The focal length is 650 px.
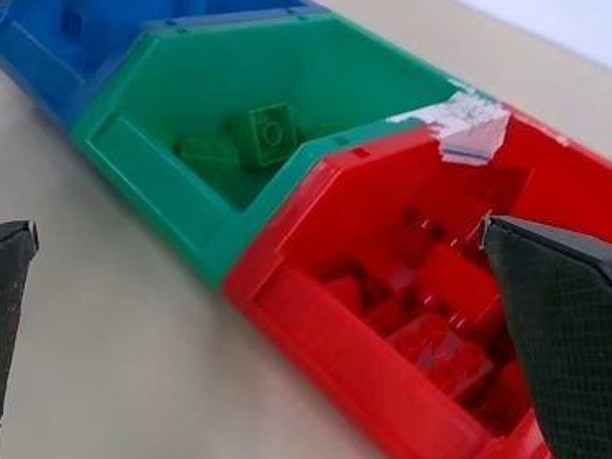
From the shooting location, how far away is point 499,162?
324mm

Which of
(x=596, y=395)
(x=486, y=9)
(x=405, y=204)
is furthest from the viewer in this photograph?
(x=486, y=9)

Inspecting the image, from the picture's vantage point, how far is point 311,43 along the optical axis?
0.367 metres

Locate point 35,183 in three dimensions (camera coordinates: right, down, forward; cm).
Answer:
(-13.6, -2.3, 31.5)

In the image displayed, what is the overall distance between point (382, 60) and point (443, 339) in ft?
0.554

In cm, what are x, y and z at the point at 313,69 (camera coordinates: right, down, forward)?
(0.4, -9.3, 37.6)

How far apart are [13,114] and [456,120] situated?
0.805 feet

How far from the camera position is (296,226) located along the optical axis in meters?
0.241

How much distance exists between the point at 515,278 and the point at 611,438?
26 mm

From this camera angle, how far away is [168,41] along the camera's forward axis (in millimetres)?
295

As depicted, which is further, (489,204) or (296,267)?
(489,204)

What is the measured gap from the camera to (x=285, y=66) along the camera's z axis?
363mm

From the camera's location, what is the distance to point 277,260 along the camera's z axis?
242 millimetres

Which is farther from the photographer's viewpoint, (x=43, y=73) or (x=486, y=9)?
(x=486, y=9)

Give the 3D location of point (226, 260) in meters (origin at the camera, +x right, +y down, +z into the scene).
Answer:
(-0.031, 0.012, 0.252)

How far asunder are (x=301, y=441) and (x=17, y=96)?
275 millimetres

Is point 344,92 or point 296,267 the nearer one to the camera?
point 296,267

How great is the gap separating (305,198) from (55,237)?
123 mm

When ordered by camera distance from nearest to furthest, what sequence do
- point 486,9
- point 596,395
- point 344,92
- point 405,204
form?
point 596,395, point 405,204, point 344,92, point 486,9

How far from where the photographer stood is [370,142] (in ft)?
0.872

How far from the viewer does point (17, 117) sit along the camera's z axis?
36.0cm

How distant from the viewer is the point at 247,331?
0.269 metres
